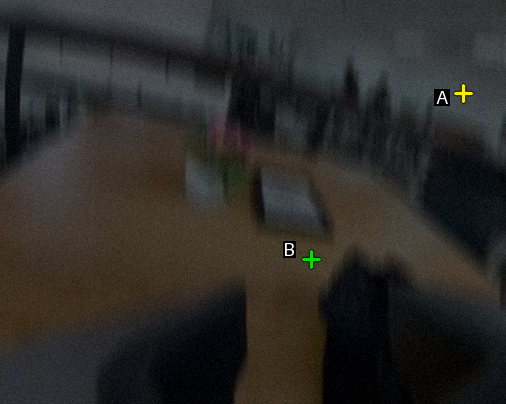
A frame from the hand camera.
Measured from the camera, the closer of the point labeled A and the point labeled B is the point labeled B.
